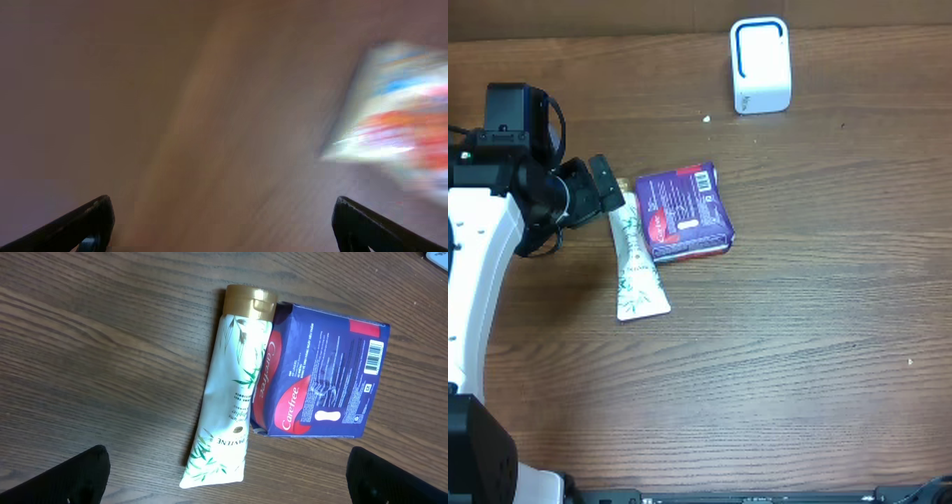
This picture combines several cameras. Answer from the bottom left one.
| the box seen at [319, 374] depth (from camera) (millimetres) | 206 |
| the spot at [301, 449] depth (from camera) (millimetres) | 291 |
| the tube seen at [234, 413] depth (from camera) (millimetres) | 209 |
